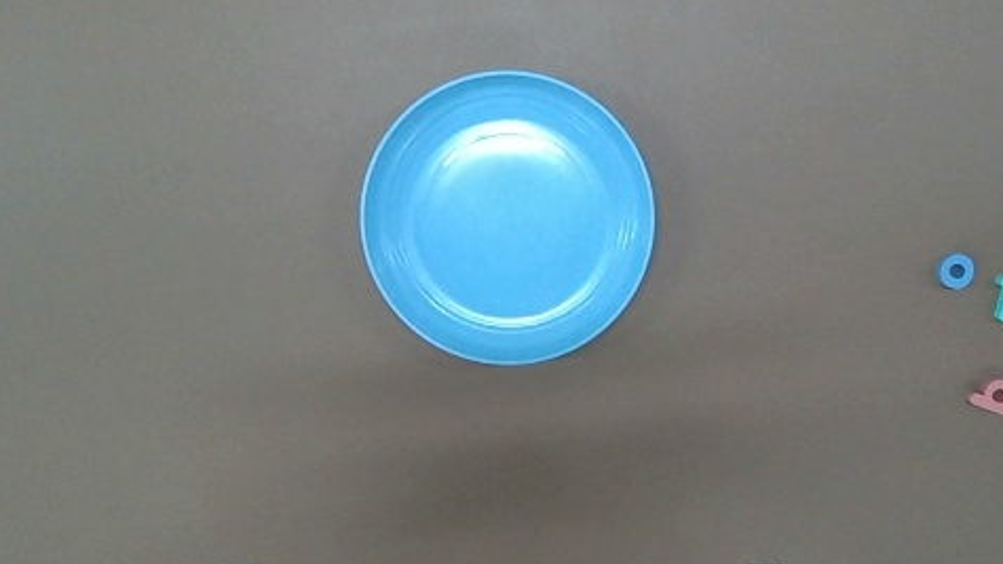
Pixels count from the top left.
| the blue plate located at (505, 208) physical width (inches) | 7.7 |
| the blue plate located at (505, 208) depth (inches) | 22.4 |
